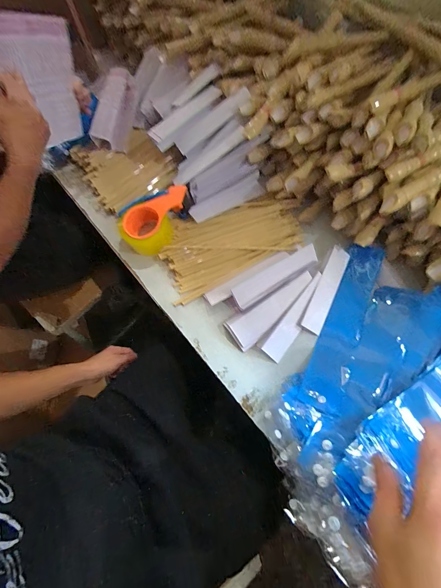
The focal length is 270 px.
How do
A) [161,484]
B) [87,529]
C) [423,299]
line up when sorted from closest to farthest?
[87,529]
[161,484]
[423,299]

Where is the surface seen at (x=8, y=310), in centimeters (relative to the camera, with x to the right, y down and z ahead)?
(-63.3, 5.0, 81.6)

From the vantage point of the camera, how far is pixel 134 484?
1.395 feet

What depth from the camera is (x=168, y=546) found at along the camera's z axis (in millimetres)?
382

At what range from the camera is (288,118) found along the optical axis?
21.26 inches

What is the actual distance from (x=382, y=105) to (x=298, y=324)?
408 mm

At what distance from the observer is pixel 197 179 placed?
58.6cm

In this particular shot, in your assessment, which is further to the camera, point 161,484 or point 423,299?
point 423,299

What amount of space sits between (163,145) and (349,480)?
702mm

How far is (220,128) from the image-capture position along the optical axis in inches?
23.27

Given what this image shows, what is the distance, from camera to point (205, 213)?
0.624 meters

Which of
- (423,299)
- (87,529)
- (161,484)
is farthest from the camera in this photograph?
(423,299)

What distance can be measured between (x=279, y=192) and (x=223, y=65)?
33.8cm

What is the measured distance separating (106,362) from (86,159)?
0.507m

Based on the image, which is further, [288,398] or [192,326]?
[192,326]

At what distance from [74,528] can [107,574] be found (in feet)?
0.228

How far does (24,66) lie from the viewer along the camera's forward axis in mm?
463

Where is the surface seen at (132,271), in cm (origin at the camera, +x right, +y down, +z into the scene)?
(-19.2, -4.9, 59.3)

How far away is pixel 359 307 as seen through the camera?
1.718 ft

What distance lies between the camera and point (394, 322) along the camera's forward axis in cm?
49.2

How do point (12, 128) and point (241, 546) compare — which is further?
point (12, 128)

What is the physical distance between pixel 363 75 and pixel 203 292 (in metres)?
0.525

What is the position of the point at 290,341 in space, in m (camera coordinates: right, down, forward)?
(0.129, 0.087, 0.500)
